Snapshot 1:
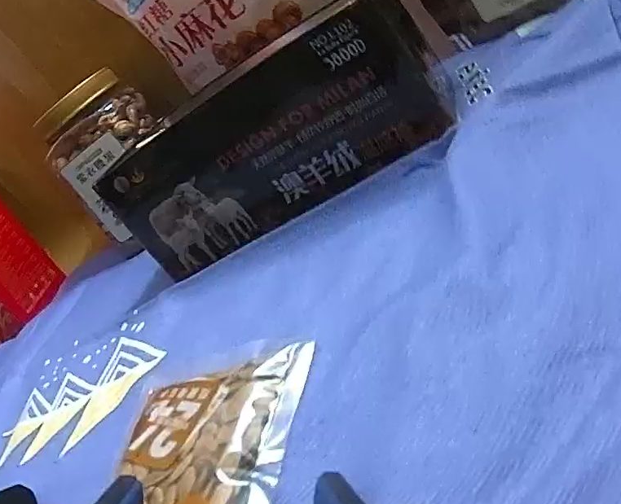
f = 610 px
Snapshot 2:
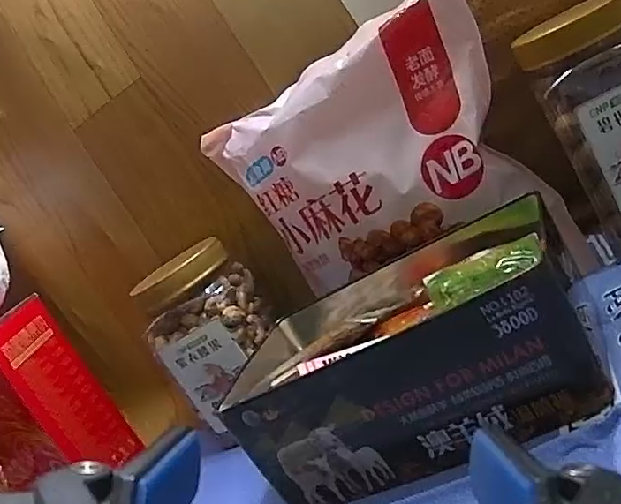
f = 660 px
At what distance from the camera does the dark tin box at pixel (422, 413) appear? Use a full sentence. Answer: The dark tin box at pixel (422, 413) sits 31.0 cm from the camera.
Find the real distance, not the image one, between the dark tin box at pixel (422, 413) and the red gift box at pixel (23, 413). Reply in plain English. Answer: Straight-line distance, the dark tin box at pixel (422, 413) to the red gift box at pixel (23, 413): 38.1 cm.
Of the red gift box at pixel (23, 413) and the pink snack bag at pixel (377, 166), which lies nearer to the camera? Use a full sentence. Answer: Depth-wise, of the red gift box at pixel (23, 413) and the pink snack bag at pixel (377, 166), the nearer is the pink snack bag.
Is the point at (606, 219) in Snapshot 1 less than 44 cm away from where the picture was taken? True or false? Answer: True
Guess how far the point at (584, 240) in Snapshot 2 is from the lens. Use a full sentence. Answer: The distance between the lens and the point at (584, 240) in Snapshot 2 is 38.7 cm.
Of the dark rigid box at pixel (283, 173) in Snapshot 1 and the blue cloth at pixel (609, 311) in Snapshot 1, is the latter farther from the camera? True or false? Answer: False
